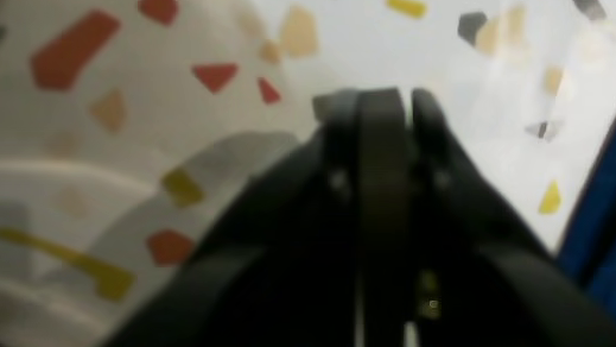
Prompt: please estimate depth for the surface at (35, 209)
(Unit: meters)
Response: It's roughly 0.144 meters from the lens.

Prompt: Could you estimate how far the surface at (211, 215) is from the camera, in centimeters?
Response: Looks like 15.1 centimeters.

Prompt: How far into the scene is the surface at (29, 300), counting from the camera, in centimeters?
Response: About 13.6 centimeters.

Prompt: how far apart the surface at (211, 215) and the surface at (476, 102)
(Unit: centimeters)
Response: I get 6.8 centimeters.

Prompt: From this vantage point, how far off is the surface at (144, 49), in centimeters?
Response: 14.9 centimeters.

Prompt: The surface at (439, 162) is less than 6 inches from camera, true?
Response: Yes.

